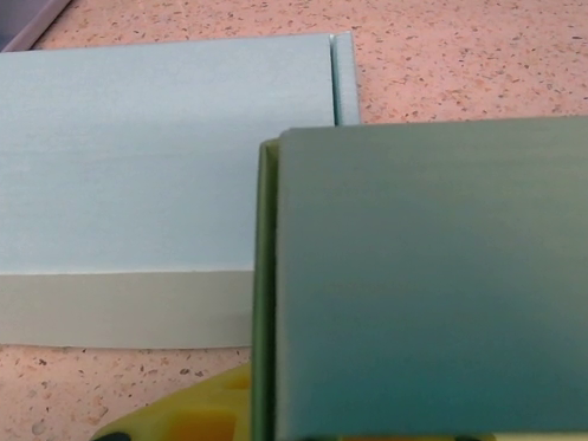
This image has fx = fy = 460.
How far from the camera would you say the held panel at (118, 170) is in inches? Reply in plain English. Relative to the camera, the held panel at (118, 170) sits at a depth of 5.3 inches.
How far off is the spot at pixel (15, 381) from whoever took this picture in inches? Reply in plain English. The camera's distance to the spot at pixel (15, 381) comes out to 5.6 inches.
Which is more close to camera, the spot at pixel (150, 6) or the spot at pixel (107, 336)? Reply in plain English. Between the spot at pixel (150, 6) and the spot at pixel (107, 336), the one more in the foreground is the spot at pixel (107, 336).
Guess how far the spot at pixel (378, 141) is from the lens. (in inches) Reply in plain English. Seen from the camera, the spot at pixel (378, 141) lies at a depth of 3.0 inches.
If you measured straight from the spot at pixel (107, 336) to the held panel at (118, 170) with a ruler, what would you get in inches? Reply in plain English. The direct distance between the spot at pixel (107, 336) and the held panel at (118, 170) works out to 2.0 inches.
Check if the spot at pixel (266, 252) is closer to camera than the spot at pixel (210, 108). yes
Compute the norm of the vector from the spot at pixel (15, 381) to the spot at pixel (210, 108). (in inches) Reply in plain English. The straight-line distance between the spot at pixel (15, 381) and the spot at pixel (210, 108) is 4.2 inches.
